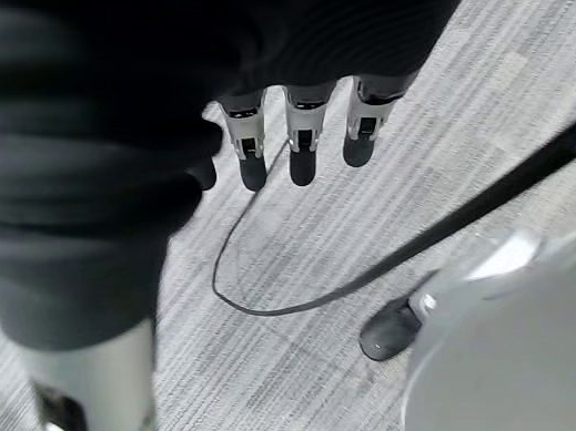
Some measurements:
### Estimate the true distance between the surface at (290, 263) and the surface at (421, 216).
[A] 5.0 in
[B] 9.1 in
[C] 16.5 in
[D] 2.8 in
[B]

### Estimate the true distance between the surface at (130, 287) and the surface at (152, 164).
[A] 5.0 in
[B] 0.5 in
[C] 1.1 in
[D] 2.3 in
[C]

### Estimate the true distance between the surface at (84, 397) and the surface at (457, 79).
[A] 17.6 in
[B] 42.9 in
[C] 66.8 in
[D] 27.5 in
[D]

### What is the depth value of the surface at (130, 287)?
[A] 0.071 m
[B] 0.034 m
[A]

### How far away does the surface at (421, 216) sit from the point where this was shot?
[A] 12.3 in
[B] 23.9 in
[B]

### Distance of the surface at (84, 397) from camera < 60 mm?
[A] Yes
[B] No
[B]

